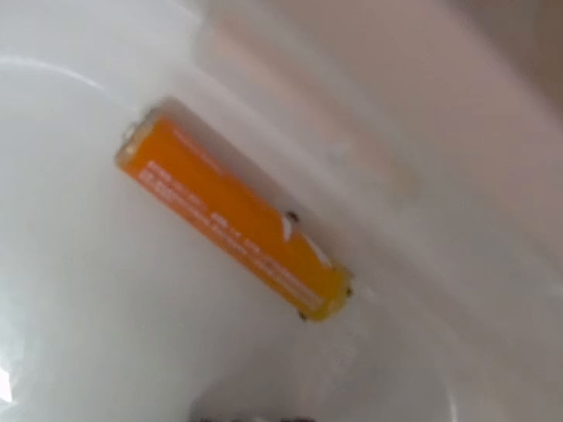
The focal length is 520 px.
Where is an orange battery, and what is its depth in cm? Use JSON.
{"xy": [160, 158], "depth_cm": 7.8}
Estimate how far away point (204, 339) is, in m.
0.096
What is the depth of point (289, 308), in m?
0.097
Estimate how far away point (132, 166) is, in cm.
7.9
